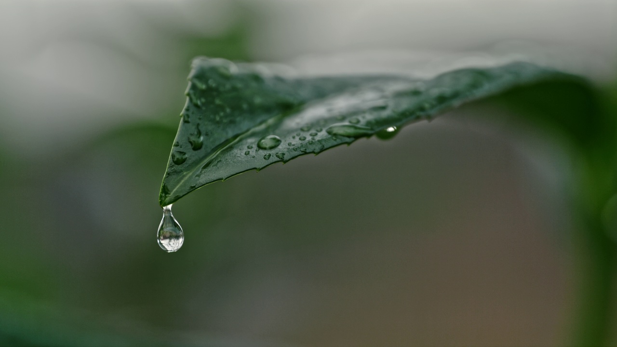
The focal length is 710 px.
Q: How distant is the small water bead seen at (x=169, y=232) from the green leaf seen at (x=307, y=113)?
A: Approx. 3.0 centimeters.
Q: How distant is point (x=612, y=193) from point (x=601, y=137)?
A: Approx. 1.2 centimeters.
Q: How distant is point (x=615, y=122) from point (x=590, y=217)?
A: Approx. 2.0 centimeters.
